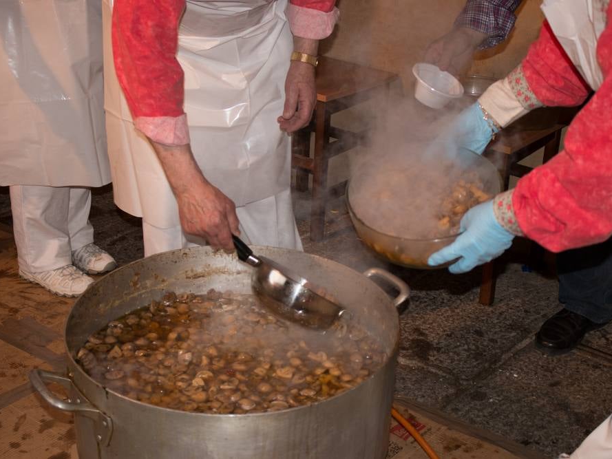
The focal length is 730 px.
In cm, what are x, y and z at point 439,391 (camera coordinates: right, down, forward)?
(43, 52, 234)

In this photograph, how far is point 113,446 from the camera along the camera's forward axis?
126cm

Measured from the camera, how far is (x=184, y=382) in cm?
147

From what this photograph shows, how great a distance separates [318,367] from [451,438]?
61 centimetres

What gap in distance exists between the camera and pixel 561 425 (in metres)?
2.20

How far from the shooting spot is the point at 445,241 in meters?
1.47

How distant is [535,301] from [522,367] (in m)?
0.49

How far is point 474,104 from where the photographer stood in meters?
1.87

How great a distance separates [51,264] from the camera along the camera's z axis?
2741mm

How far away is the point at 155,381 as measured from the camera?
4.84ft

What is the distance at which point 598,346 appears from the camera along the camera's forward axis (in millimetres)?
2596

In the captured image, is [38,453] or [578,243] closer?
[578,243]

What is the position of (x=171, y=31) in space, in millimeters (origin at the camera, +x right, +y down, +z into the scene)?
(-282, -413, 1527)

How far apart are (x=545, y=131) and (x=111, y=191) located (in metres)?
2.15

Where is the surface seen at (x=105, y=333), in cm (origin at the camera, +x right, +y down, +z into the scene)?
(-44, 23, 160)

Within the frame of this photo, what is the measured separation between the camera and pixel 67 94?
2524 mm

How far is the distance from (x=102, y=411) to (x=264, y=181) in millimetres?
1053

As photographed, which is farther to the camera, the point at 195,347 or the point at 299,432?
the point at 195,347

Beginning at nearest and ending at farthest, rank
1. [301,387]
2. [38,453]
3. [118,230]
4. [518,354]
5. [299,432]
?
[299,432], [301,387], [38,453], [518,354], [118,230]

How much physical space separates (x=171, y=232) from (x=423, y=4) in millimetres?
1708

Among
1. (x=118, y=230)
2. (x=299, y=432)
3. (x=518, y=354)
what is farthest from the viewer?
(x=118, y=230)

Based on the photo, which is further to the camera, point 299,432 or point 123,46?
point 123,46

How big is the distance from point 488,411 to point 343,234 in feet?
4.32
